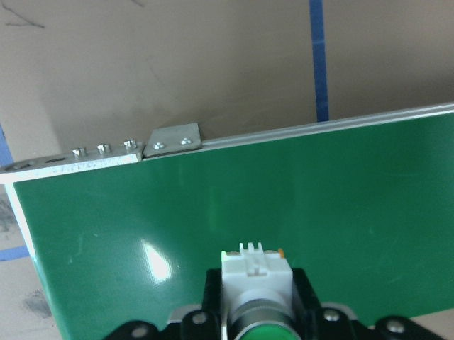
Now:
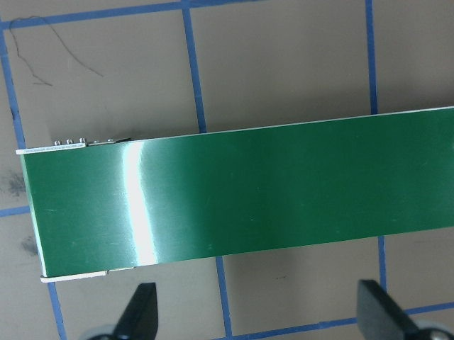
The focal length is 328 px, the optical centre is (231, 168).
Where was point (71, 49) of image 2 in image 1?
out of view
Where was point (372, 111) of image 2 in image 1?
out of view
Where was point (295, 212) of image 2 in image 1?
out of view
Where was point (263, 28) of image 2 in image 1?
out of view
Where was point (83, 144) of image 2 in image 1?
[136, 156]
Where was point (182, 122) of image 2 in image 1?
[289, 91]
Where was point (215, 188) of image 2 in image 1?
[377, 219]
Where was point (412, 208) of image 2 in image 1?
out of view
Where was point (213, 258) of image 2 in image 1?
hidden
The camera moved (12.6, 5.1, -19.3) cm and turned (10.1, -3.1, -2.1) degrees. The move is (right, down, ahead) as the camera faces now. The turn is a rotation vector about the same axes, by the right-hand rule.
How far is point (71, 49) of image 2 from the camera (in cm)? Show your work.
Match in image 1: out of view, so can't triangulate
Estimated depth ≈ 42.9 cm
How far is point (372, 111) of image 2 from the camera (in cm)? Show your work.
Match in image 1: out of view, so can't triangulate
Estimated depth ≈ 46.4 cm
